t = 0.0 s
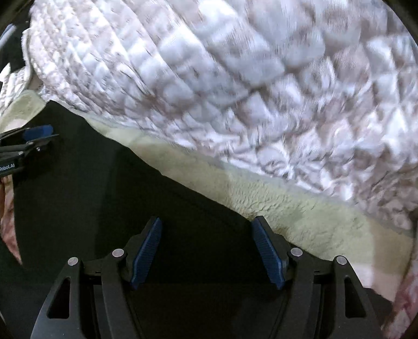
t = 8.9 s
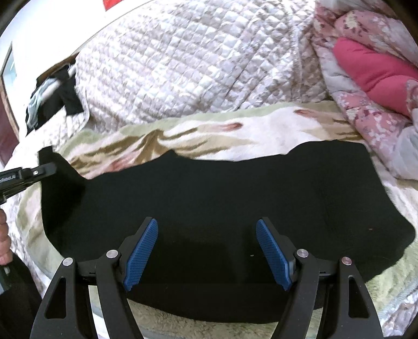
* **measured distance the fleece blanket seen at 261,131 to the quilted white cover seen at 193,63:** 29.1 cm
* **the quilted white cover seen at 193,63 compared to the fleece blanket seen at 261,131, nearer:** the fleece blanket
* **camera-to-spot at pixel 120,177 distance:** 24.5 cm
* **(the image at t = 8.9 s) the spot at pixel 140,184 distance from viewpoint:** 22.7 cm
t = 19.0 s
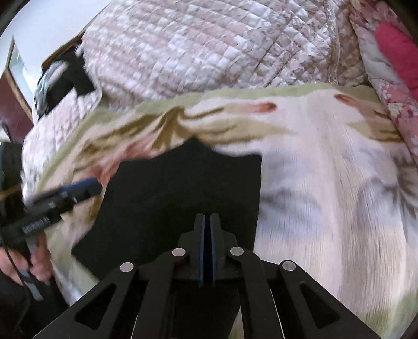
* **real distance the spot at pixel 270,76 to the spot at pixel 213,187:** 34.4 cm
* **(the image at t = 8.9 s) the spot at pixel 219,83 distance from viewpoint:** 41.3 cm
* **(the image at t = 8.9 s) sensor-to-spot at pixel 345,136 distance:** 23.6 cm
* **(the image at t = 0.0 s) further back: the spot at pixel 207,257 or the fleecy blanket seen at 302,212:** the fleecy blanket seen at 302,212
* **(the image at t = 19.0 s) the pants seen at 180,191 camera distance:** 16.8 cm
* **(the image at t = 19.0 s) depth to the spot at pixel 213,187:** 16.1 cm
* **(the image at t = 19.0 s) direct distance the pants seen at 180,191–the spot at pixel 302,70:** 39.2 cm
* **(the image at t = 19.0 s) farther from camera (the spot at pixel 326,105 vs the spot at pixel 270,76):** the spot at pixel 270,76
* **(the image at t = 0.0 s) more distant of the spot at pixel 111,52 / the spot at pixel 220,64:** the spot at pixel 111,52
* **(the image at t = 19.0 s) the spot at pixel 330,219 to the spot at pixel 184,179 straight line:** 15.9 cm
